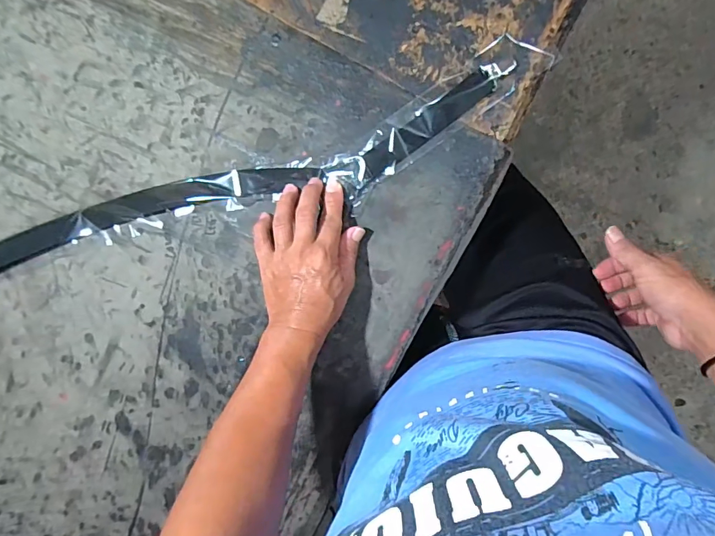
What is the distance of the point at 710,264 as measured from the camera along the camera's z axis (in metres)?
1.166

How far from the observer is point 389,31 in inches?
17.06

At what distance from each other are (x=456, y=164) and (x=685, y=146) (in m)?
1.036

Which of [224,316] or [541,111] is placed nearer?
[224,316]

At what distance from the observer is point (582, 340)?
16.53 inches

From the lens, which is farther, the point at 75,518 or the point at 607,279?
the point at 75,518

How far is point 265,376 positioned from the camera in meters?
0.380

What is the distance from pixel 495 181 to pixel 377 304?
0.584 ft

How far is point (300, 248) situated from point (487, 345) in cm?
20.4

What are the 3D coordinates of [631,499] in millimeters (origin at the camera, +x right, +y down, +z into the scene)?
(115, 98, 180)

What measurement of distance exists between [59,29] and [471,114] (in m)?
0.437

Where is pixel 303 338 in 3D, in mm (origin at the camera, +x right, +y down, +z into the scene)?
(-49, 65, 406)

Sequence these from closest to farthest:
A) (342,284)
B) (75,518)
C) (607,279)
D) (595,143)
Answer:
(342,284)
(607,279)
(75,518)
(595,143)

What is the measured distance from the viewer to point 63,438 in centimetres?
52.4

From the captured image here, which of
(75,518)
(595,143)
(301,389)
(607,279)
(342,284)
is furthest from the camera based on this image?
(595,143)

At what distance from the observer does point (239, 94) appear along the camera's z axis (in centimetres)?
45.8

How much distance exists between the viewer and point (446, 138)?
0.439m

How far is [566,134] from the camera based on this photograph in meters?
1.135

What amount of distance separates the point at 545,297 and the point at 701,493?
31.2 cm

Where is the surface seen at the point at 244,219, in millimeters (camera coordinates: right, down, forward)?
(-122, -52, 482)

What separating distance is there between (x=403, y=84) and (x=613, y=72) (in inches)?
37.24

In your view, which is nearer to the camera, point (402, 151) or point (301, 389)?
point (301, 389)

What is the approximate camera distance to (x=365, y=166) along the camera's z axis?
451 mm
